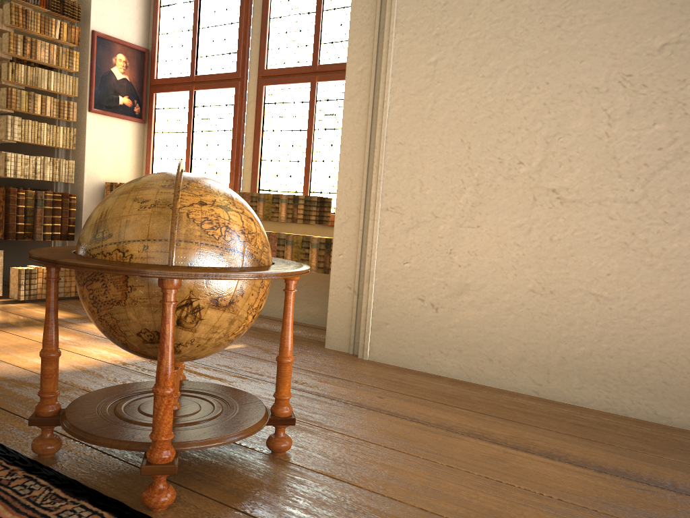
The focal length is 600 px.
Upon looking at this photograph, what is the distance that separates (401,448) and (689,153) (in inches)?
107

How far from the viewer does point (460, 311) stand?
15.9ft

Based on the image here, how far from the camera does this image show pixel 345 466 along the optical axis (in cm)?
299

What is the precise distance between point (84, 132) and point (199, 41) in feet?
6.11

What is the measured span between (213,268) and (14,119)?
5657 mm

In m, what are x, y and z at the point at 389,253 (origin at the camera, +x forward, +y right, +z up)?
(5.18, 0.39, 0.15)

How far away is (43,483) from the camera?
2.51 metres

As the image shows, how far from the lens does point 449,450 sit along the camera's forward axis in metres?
3.31

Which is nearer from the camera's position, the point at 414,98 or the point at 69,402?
the point at 69,402

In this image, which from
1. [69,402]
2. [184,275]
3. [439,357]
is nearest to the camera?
[184,275]

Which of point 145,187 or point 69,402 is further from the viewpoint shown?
point 69,402

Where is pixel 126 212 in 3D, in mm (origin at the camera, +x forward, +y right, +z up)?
(2510, -919, 244)

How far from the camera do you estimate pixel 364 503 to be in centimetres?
261

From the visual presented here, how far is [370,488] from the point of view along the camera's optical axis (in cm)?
276

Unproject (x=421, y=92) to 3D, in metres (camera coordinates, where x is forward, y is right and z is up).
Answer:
(4.97, 0.64, 1.48)

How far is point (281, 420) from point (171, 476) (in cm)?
58

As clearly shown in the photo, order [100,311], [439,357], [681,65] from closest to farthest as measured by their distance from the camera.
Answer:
[100,311] < [681,65] < [439,357]

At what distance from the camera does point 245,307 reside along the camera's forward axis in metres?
2.68

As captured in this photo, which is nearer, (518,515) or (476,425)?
(518,515)

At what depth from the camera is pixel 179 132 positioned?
25.9 feet

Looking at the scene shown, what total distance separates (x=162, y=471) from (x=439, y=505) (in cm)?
120

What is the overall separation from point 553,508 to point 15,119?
6.80m

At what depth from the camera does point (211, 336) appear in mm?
2638
